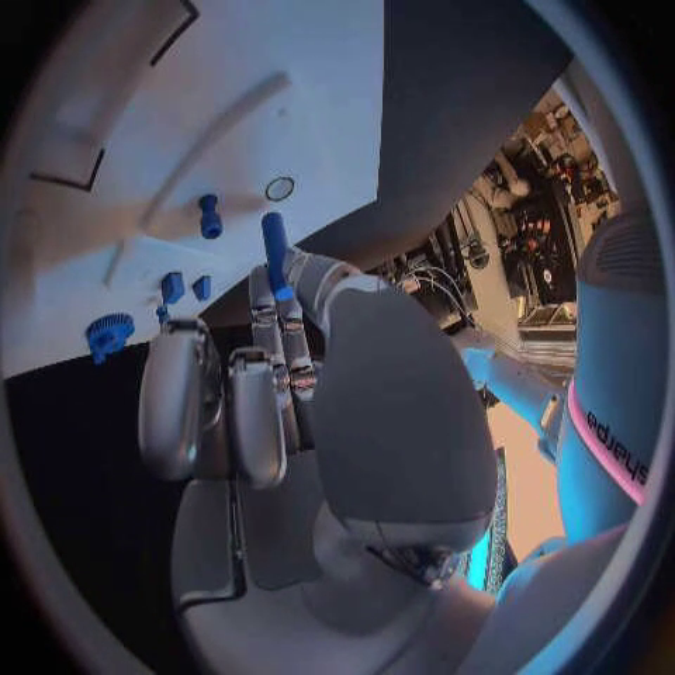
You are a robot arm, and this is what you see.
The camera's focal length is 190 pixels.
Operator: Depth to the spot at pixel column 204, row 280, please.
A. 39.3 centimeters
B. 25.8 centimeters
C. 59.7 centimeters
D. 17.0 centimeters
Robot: D.
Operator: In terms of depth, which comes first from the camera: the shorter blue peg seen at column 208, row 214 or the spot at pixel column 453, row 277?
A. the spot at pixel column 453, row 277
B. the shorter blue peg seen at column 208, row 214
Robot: B.
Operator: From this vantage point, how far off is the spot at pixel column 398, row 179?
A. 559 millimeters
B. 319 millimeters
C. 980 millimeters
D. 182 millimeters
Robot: D.
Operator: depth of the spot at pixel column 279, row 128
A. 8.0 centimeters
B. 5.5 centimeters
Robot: A.
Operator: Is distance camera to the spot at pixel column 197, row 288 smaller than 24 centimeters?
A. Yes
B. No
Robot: A.
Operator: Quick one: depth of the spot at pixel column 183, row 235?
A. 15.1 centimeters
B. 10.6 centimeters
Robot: B.
